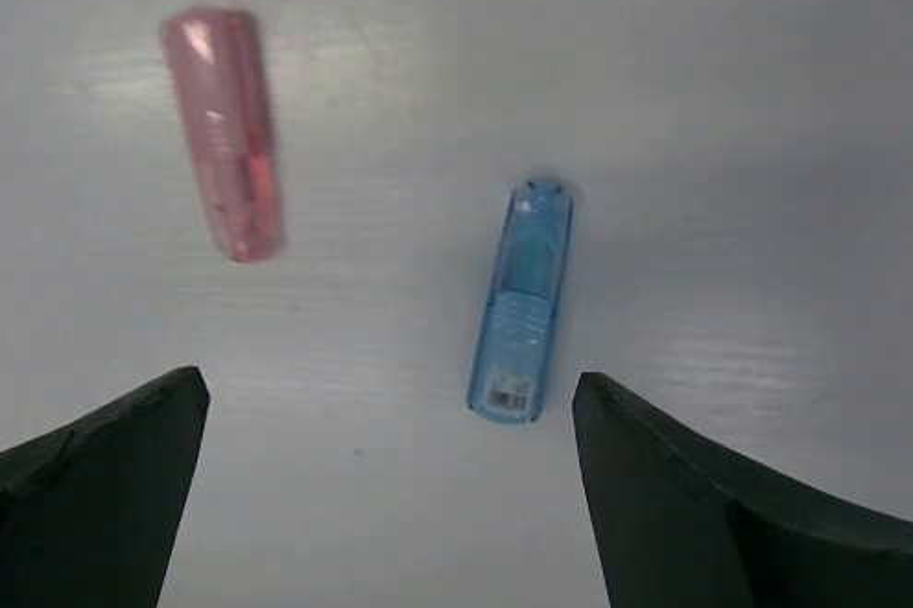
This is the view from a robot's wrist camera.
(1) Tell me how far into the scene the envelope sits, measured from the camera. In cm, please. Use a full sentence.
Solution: I can't spot any envelope.
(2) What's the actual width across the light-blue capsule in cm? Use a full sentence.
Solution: The real width of the light-blue capsule is roughly 2 centimeters.
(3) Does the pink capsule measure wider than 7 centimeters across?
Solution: Nope
